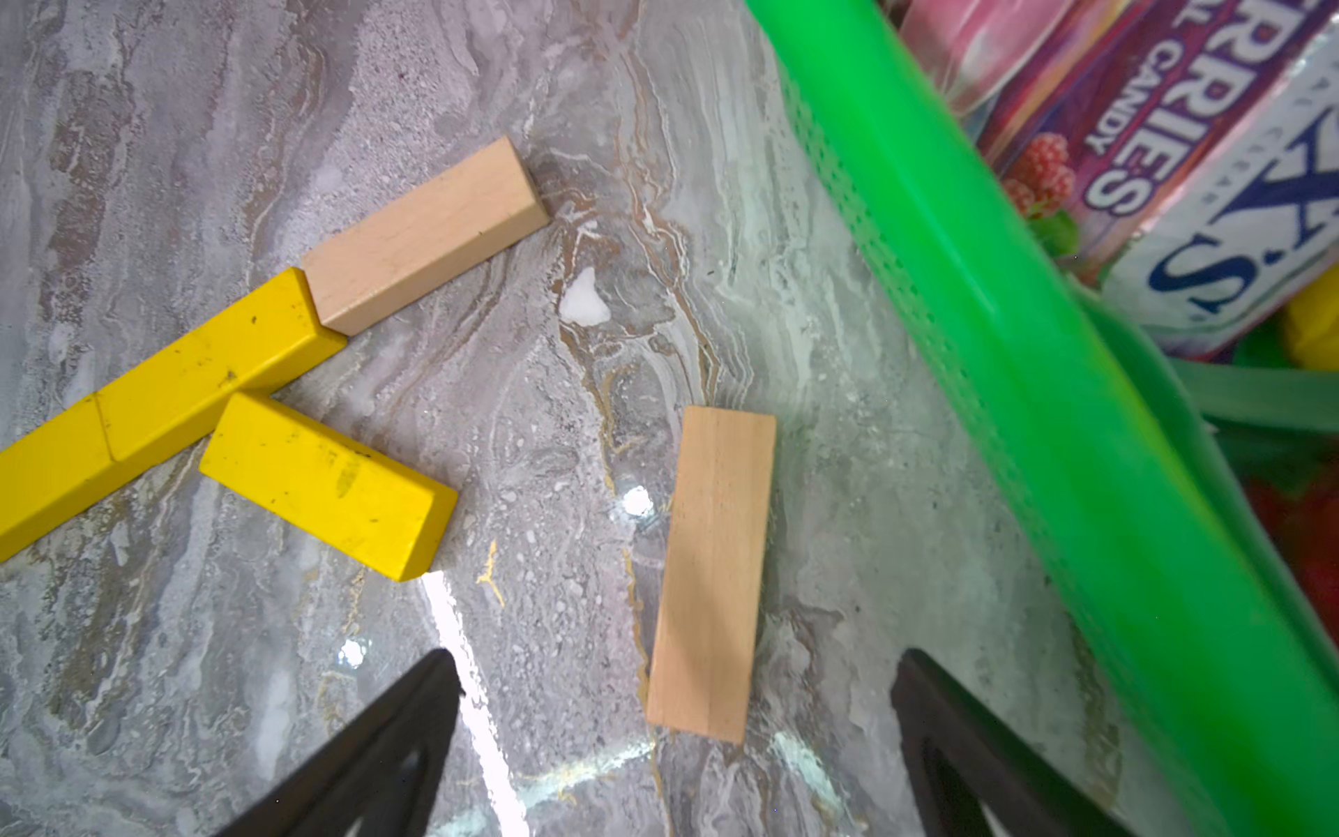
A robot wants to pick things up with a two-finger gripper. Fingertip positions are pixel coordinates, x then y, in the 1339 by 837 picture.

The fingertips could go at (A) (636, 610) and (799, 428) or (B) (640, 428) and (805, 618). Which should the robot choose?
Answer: B

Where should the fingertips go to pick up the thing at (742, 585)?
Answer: [[637, 546], [796, 575]]

